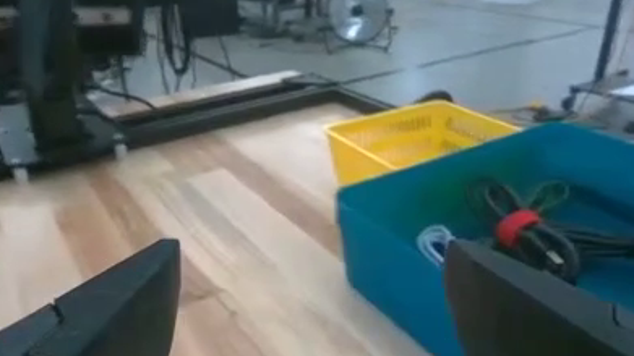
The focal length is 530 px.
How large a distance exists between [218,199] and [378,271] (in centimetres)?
20.5

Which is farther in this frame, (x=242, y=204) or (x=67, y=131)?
(x=67, y=131)

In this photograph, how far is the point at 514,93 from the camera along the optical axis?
11.245 ft

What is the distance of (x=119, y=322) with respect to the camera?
0.072 metres

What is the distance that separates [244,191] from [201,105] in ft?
0.737

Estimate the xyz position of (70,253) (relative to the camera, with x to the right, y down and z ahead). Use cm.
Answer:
(-19.8, 6.1, 40.7)

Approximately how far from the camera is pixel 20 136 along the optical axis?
544mm

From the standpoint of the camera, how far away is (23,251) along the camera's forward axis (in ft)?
1.338

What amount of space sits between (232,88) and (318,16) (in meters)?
4.258

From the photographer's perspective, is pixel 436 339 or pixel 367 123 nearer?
pixel 436 339

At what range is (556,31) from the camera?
4.538 meters

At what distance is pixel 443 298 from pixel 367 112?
0.429 m

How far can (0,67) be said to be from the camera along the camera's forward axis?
0.952 ft

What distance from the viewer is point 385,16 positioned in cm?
455.4

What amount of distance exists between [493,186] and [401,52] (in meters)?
4.001

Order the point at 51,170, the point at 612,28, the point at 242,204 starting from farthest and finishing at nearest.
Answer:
the point at 612,28, the point at 51,170, the point at 242,204

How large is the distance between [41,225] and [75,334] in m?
0.436

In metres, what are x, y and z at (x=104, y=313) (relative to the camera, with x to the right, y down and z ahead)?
(-0.029, 0.018, 0.069)

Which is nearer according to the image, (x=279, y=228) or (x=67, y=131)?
(x=279, y=228)

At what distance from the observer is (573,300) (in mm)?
81

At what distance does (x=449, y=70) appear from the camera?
12.648 ft

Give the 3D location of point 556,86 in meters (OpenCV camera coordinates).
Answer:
(1.528, -0.589, 3.531)

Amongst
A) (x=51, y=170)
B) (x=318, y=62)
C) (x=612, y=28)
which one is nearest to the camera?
(x=51, y=170)
